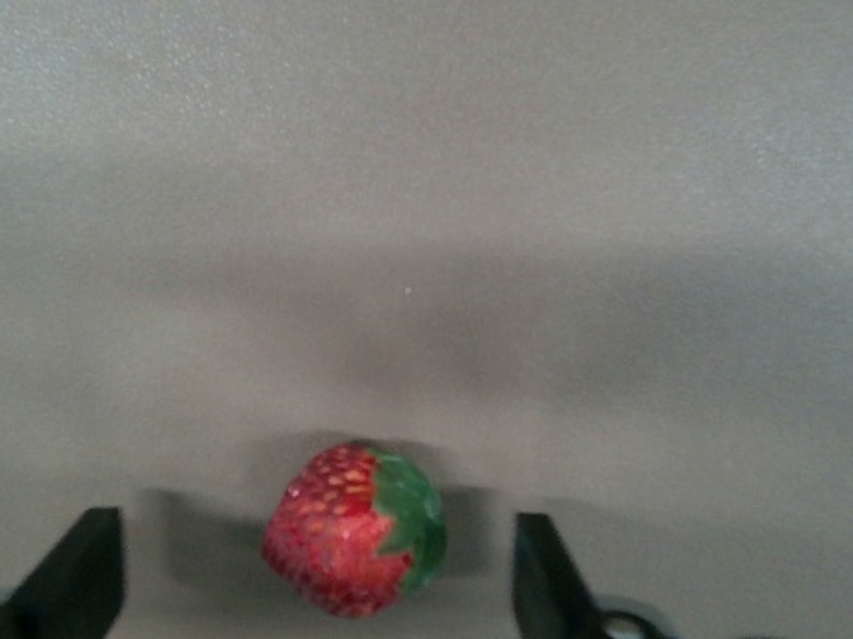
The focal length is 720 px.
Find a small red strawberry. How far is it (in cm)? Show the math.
Location: (357, 532)
Edges: (303, 593), (416, 471)
Size in the image = √((416 - 303)² + (593 - 471)²) = 166 px
Real size ≈ 3.2 cm
Depth = focal length × real size / size in the image = 720 × 3.2 / 166 = 13.9 cm
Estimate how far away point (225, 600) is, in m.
0.159
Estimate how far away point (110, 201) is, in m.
0.148
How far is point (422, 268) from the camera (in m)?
0.148
